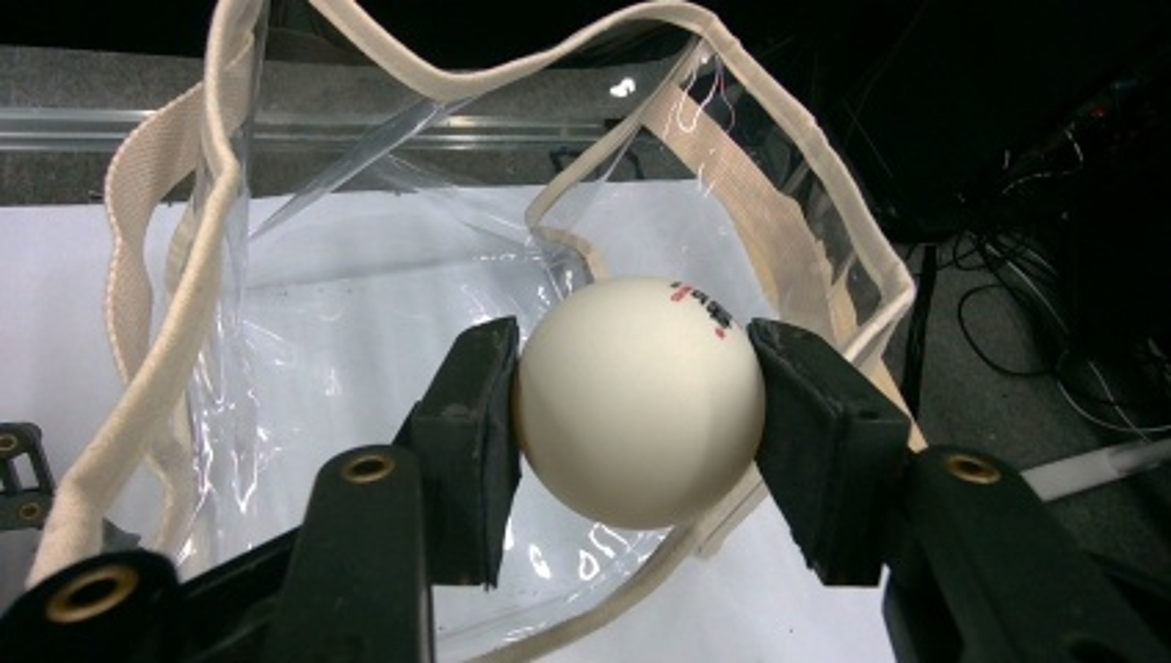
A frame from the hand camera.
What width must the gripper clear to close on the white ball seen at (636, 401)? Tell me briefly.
roughly 0.037 m

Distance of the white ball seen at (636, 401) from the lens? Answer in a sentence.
The depth is 0.083 m.

